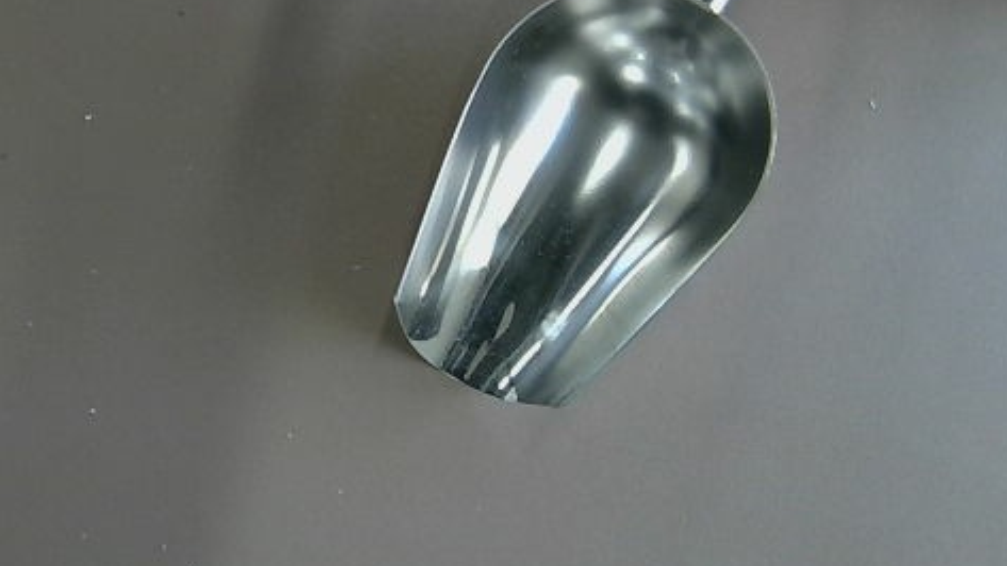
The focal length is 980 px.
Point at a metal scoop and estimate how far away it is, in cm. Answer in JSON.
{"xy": [586, 186], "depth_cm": 32.9}
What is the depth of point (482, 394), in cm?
35.0
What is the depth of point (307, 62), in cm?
35.3
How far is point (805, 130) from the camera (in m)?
0.359
